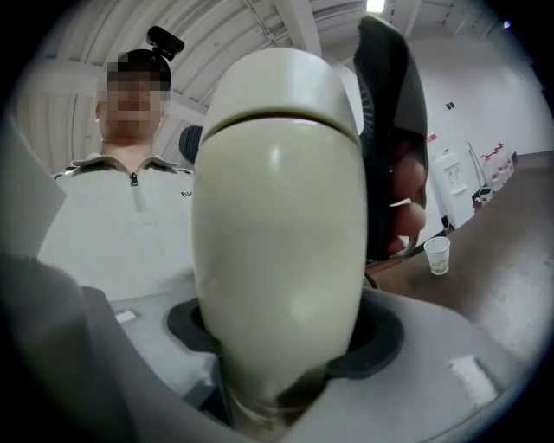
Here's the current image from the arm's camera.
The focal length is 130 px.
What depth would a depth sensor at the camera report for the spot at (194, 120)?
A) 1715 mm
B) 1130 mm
B
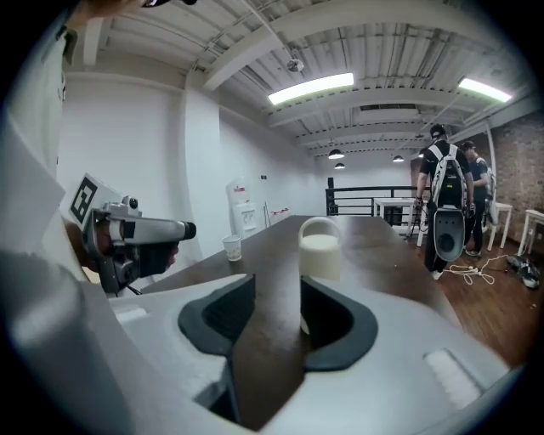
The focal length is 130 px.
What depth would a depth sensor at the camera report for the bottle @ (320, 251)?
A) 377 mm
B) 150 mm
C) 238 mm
B
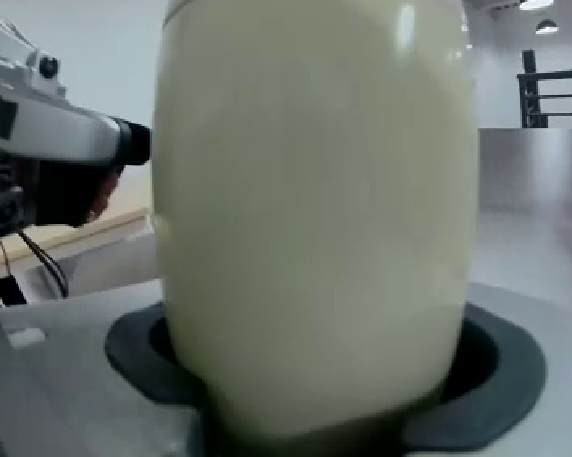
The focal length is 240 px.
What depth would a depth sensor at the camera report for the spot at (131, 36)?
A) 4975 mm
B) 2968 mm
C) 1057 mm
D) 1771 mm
C
